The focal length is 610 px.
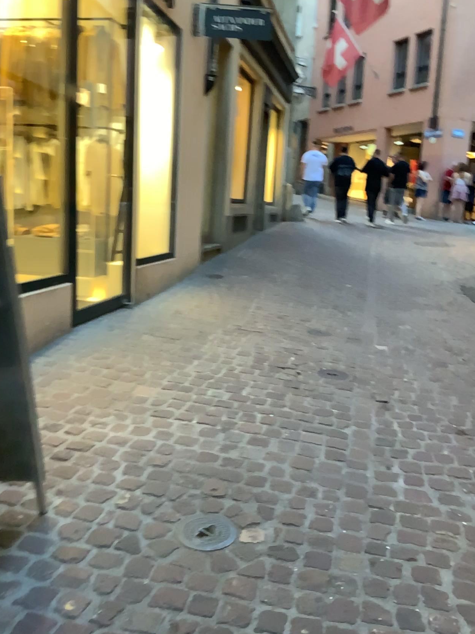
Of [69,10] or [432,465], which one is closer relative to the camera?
[432,465]

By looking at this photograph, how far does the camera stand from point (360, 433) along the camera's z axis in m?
2.91

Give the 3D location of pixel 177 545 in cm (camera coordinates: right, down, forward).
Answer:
(-19, 74, 202)

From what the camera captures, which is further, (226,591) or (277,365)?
(277,365)

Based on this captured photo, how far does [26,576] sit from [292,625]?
0.79 m

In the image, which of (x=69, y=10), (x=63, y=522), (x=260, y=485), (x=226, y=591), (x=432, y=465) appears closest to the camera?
(x=226, y=591)

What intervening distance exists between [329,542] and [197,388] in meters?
1.40

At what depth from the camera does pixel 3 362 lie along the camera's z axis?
1.87m

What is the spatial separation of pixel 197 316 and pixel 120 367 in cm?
129

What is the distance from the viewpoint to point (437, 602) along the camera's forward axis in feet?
5.92

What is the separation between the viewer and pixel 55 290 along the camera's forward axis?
382cm

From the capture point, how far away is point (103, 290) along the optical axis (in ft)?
15.4

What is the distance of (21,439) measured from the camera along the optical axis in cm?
199

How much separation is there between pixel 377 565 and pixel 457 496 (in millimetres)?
578

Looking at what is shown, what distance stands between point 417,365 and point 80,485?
2.39 m

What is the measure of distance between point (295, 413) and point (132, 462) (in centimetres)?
93

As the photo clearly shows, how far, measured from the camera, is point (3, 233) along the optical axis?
5.66 ft

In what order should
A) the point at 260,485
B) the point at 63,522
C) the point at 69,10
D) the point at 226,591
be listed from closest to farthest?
1. the point at 226,591
2. the point at 63,522
3. the point at 260,485
4. the point at 69,10

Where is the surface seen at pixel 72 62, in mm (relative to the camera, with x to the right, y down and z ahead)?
(-1050, -1616, 3833)

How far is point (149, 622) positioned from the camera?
169cm

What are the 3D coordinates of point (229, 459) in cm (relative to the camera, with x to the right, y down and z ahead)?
(-3, 60, 259)

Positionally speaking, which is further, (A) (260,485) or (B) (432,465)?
(B) (432,465)

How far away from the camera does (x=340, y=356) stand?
4031mm
